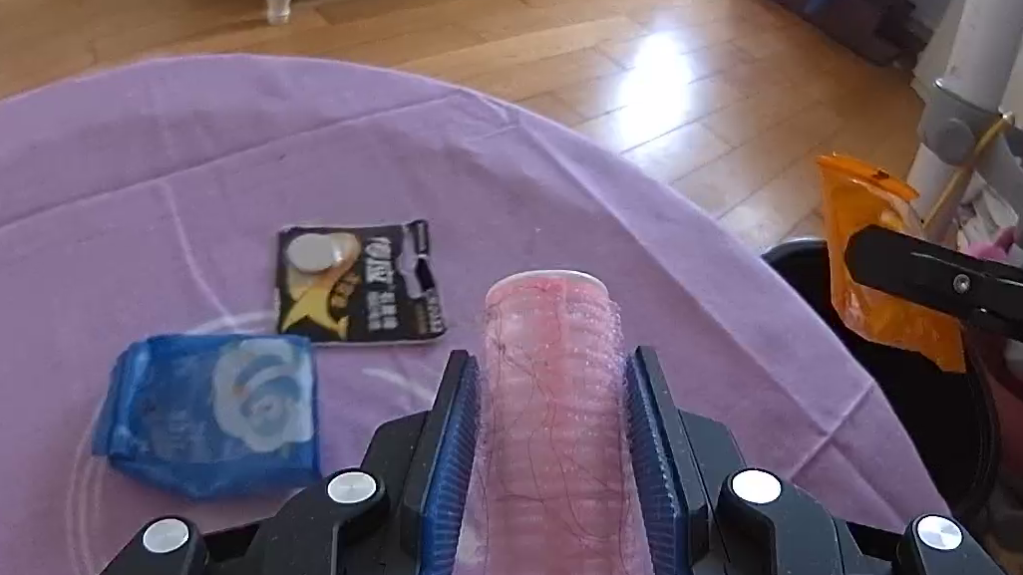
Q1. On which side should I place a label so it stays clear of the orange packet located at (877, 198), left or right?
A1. left

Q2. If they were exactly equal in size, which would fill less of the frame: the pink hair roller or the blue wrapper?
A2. the blue wrapper

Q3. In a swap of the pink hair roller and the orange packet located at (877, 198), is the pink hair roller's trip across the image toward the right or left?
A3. right

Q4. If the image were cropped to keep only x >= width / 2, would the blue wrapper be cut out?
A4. yes

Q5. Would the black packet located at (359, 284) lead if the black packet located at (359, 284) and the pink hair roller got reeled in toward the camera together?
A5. no

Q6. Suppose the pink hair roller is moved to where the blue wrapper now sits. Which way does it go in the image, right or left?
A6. left

